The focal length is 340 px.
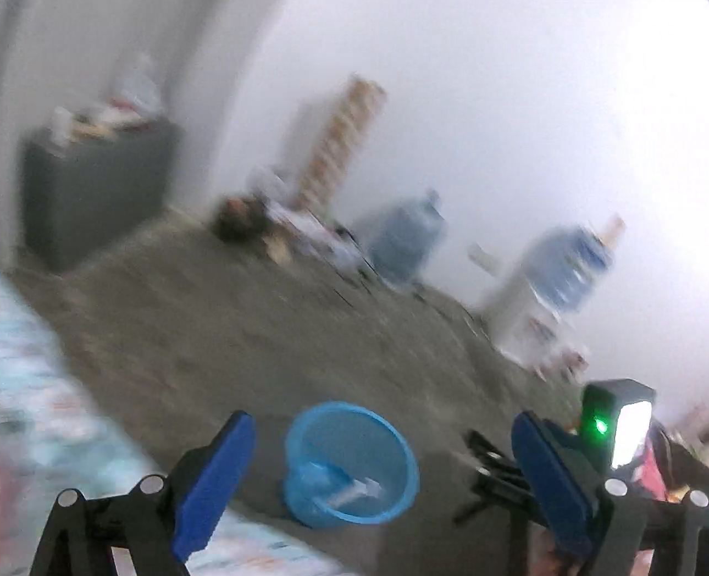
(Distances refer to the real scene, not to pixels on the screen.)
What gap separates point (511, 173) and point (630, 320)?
1.079 metres

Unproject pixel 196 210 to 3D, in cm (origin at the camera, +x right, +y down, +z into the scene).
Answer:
(-67.7, -34.2, 131.4)

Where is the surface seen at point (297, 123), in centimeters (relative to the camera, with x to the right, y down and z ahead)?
(-30.8, -86.0, 160.4)

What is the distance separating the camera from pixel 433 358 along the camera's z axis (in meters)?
1.266

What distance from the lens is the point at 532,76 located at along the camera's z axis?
116.9 centimetres

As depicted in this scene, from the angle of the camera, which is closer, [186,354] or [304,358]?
[186,354]

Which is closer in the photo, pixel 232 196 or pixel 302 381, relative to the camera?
pixel 302 381

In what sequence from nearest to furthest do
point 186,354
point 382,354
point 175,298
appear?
point 186,354 → point 175,298 → point 382,354

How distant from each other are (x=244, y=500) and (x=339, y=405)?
0.998ft

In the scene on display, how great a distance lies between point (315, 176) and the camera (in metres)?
1.516

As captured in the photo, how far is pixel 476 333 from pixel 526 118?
42.29 inches

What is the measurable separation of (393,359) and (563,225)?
42.29 inches

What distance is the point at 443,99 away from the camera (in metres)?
1.356

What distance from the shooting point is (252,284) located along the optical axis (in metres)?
1.177

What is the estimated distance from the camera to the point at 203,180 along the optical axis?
49.29 inches

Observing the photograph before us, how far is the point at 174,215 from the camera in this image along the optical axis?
1.321 m

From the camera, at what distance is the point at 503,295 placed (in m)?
1.652

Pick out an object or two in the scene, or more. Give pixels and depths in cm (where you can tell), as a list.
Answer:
- grey cabinet [94, 198]
- dispenser [555, 297]: 141.0 cm
- blue mesh basket [407, 468]
- light-blue patterned bed cover [6, 396]
